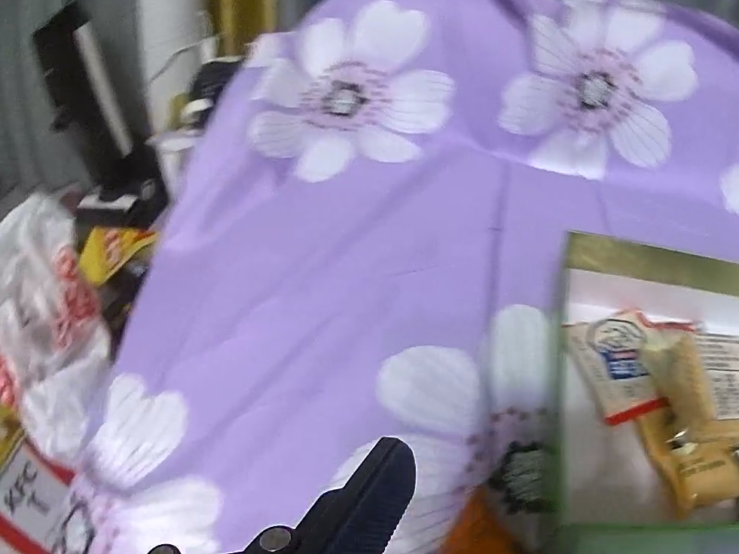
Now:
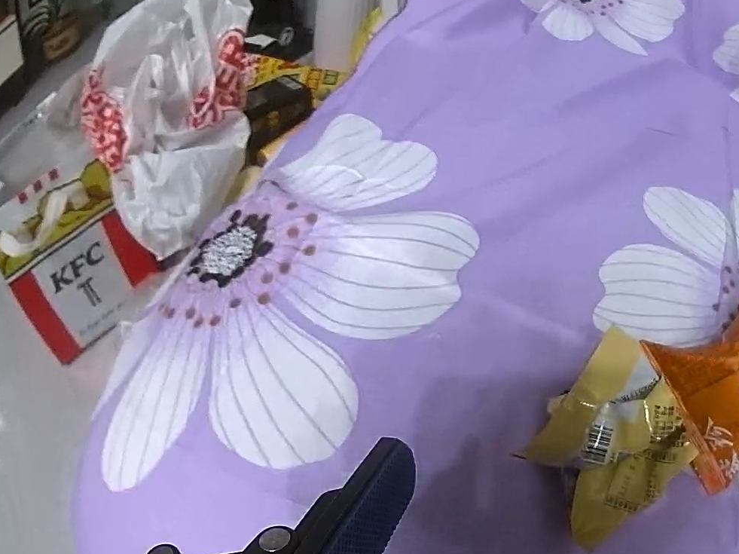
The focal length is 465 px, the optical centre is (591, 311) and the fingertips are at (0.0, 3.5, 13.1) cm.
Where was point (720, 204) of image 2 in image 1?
[471, 347]
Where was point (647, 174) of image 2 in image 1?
[384, 341]
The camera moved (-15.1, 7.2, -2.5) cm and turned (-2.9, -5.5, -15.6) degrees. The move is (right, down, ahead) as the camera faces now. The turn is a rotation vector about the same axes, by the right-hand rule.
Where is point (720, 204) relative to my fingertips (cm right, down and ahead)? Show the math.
In image 1: (471, 347)
Lens distortion: small
Without the rotation = (471, 347) rotated by (2.9, 5.5, 15.6) degrees = (515, 296)
Shift in x = 515 - 720 = -205 px
Pixels from centre = 515 - 591 = -76 px
Depth = (focal length * move right - pixels from centre * move ahead) / shift = (465 * (-15.1) - (-76) * (-2.5)) / (-205) = (-7021.5 - 190) / (-205) = -7211.5 / (-205) = 35.2 cm
Right of the camera ~ 10.2 cm
Down from the camera ~ -8.5 cm
Offset = (right, down, depth) - fingertips = (10.2, -8.5, 35.2) - (0.0, 3.5, 13.1) = (10.2, -12.0, 22.1) cm
Between the fingers? no
